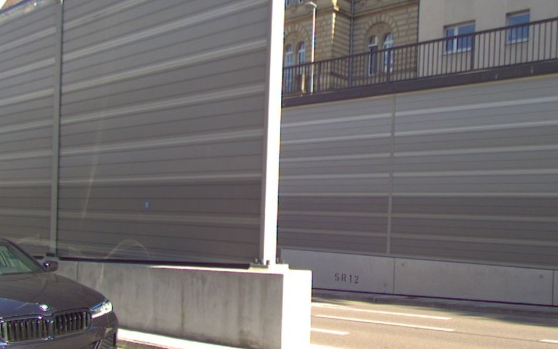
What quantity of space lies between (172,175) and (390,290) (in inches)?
353

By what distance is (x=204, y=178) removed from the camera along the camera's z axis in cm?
781

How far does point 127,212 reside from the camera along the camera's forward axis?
892cm

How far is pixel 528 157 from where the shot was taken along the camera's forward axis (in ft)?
44.4

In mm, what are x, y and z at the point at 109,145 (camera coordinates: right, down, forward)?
(-2508, -408, 9380)

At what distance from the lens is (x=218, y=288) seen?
720 cm

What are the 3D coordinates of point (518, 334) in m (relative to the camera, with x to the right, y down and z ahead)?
(3.83, 2.48, 9.66)

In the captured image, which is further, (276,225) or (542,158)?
(542,158)

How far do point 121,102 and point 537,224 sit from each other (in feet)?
29.8

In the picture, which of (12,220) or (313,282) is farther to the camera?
(12,220)

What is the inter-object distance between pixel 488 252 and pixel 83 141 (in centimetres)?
907

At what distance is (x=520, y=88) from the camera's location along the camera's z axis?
1379 centimetres

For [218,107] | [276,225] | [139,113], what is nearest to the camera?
[276,225]

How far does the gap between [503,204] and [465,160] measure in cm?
141

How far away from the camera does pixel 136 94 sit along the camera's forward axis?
8962 mm

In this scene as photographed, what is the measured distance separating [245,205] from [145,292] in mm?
2027

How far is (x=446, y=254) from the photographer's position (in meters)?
14.7

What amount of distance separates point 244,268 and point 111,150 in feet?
10.3

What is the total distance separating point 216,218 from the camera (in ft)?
25.0

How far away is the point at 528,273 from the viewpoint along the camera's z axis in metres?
13.2

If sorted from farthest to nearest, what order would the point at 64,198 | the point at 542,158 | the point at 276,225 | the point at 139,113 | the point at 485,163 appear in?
the point at 485,163 > the point at 542,158 > the point at 64,198 > the point at 139,113 > the point at 276,225

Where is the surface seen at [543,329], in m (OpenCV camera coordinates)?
(4.71, 2.66, 10.77)

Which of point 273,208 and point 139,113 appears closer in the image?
point 273,208
